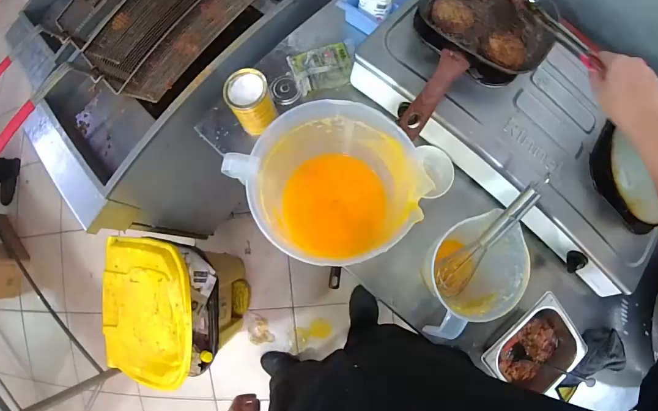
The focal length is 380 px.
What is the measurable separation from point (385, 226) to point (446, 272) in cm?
15.0

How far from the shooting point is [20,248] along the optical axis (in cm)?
165.4

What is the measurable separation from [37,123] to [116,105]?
0.783 ft

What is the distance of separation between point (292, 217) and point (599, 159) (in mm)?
580

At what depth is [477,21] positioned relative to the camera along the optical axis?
573 millimetres

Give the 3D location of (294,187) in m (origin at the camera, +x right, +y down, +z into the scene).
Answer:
(-0.059, -0.031, 0.634)

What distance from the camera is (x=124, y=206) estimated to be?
756mm

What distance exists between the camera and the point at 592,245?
0.564 metres

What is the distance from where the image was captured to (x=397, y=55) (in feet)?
2.037

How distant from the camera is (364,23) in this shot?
0.696m

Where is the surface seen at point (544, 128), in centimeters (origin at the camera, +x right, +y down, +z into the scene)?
(38.2, -14.6, 58.7)

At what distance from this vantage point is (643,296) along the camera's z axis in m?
0.630

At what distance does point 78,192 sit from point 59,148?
14.0 cm

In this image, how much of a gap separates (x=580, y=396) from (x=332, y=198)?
27.58 inches

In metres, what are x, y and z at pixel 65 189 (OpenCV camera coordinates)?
(-0.591, -0.046, 0.688)

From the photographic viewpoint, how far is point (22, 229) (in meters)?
1.656

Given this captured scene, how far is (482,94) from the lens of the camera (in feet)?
1.976

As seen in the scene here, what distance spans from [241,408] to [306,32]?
0.768 metres
